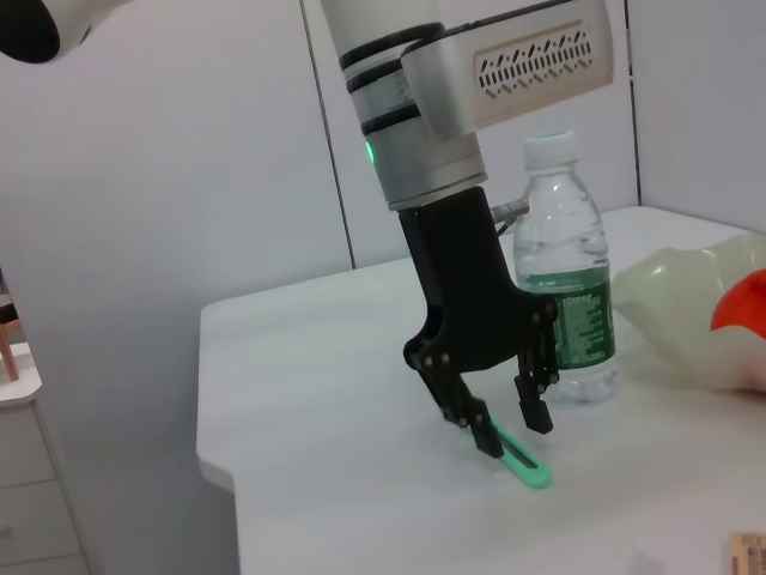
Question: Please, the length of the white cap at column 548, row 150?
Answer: close to 0.030 m

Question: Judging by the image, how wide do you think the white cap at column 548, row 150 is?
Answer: 0.020 m or so.

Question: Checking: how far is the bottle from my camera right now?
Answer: Estimated at 0.452 m.

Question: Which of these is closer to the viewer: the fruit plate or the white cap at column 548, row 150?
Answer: The white cap.

